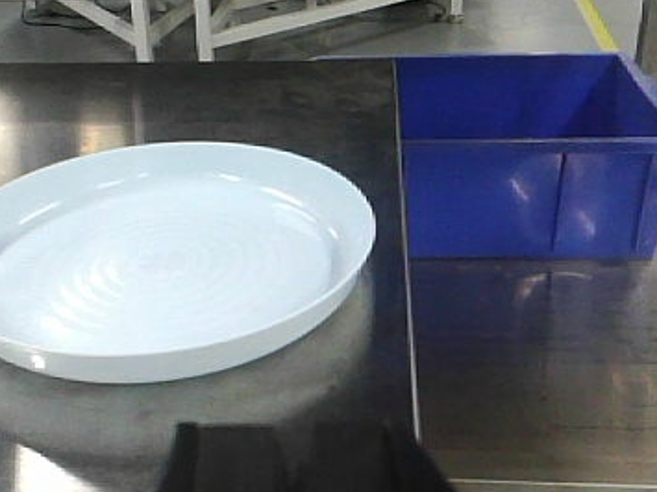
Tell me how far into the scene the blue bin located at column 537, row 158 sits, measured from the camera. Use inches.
39.7 inches.
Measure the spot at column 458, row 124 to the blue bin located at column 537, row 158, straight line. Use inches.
7.5 inches.
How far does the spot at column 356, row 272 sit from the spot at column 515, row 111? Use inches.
33.2 inches.
